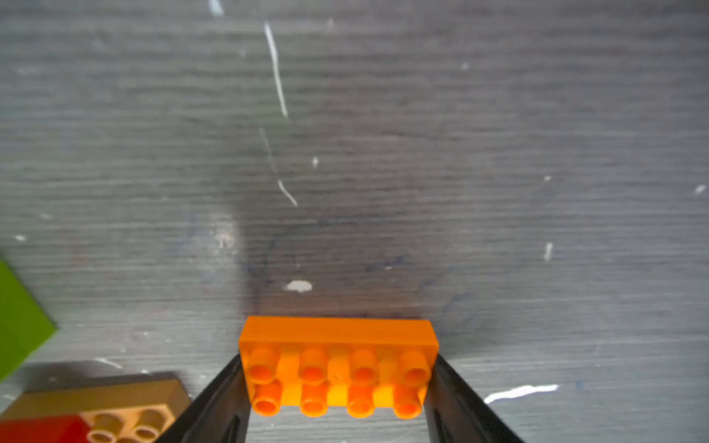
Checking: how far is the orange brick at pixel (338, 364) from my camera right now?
Around 0.082 meters
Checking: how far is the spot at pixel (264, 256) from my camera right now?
Around 0.073 meters
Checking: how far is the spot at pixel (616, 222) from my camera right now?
Around 0.071 meters
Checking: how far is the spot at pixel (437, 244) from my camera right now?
Around 0.073 meters
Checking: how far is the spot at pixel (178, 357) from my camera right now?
Around 0.091 meters
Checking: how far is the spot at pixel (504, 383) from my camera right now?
Around 0.101 meters
